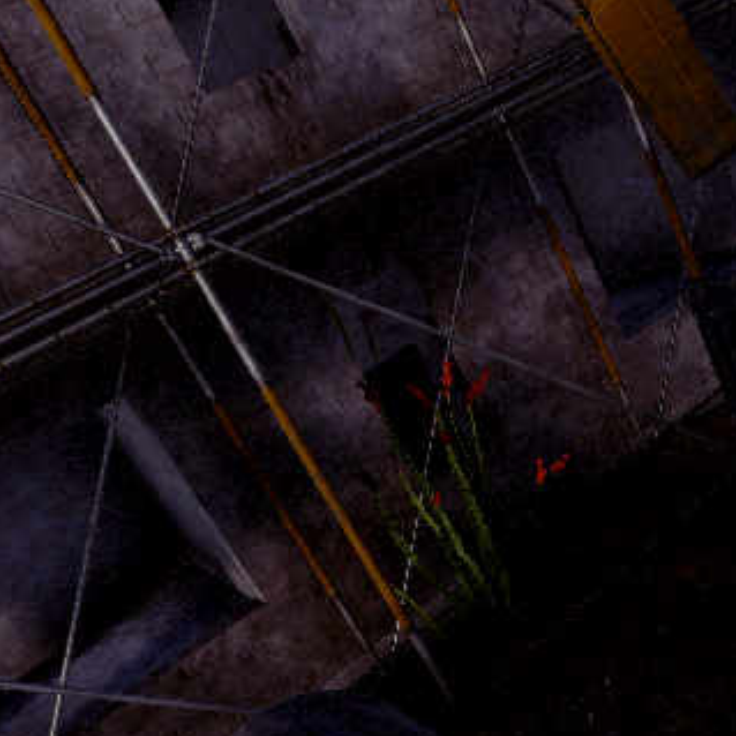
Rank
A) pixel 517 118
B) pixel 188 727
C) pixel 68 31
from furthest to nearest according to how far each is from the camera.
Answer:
pixel 517 118 → pixel 68 31 → pixel 188 727

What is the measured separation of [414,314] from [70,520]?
7.40m

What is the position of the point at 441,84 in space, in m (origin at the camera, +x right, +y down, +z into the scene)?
(0.75, -2.69, 7.96)

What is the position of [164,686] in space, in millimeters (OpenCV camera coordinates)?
(-1779, 2796, 6111)

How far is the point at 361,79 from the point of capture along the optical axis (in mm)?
7590

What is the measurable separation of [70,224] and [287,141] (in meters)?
2.06

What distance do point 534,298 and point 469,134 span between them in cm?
176

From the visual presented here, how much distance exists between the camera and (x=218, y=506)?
6.51 m

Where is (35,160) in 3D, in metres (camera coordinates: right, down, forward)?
(-2.58, -1.53, 6.31)

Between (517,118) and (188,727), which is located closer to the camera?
(188,727)

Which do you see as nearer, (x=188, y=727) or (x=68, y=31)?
(x=188, y=727)

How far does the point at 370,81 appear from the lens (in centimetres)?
763

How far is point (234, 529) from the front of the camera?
6541 millimetres

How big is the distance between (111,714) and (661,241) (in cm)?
1516

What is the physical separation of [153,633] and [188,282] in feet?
22.0

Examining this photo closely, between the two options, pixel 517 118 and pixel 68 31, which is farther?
pixel 517 118

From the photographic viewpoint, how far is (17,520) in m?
13.0

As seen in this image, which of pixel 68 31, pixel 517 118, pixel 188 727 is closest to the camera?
pixel 188 727

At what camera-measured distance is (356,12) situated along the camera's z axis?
7.65m

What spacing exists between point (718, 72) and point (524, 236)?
134 inches

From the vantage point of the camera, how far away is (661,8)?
460 centimetres

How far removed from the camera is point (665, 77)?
4580mm

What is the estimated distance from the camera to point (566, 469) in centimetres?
812
